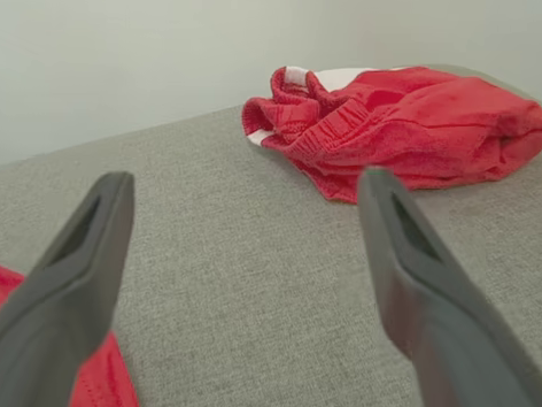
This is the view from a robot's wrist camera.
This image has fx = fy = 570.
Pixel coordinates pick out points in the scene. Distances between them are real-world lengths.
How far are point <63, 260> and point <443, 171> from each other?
254 mm
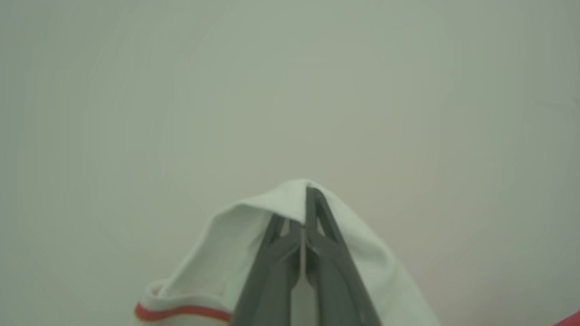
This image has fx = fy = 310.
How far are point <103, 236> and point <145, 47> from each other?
141 mm
